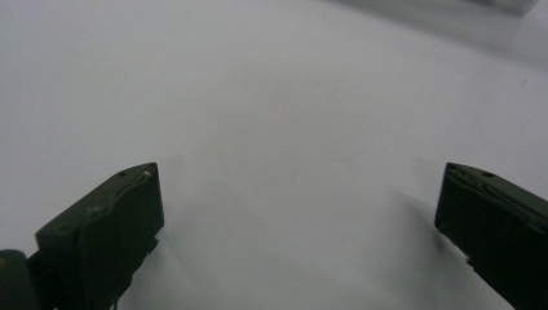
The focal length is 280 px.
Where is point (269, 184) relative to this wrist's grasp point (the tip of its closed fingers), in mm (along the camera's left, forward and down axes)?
(10, -5, 5)

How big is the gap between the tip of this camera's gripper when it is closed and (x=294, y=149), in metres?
0.009

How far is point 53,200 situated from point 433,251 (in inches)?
5.46

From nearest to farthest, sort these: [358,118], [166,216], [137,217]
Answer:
[137,217]
[166,216]
[358,118]

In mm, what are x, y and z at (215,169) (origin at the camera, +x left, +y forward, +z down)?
(23, 110, 6)

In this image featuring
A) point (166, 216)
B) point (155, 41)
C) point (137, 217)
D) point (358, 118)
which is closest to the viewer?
point (137, 217)

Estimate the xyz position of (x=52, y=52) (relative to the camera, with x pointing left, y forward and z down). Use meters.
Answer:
(0.112, 0.141, -0.052)

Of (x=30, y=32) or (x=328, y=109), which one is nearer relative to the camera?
(x=328, y=109)

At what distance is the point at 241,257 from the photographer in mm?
95

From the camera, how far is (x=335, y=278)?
92 mm

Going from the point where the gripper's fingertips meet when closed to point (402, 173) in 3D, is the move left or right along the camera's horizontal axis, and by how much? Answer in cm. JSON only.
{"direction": "right", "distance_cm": 4.2}

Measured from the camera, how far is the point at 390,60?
139 millimetres

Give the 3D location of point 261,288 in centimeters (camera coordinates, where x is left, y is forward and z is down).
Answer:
(0.4, 9.1, 4.3)

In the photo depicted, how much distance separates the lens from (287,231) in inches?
3.91

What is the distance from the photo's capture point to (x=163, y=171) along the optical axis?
11.0 centimetres

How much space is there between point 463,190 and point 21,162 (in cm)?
15.6

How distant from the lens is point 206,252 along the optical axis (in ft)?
0.314

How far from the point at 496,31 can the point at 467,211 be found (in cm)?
13.2

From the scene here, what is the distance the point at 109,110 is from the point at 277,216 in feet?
0.289

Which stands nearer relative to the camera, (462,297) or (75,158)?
(462,297)

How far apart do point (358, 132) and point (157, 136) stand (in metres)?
0.085

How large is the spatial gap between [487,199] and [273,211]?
64 mm

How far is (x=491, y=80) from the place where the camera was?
0.134 meters

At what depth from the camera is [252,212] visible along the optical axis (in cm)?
10.3

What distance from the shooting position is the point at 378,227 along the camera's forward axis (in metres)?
0.100

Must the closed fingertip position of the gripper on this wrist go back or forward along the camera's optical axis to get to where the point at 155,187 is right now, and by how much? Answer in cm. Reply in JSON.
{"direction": "back", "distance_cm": 3.4}
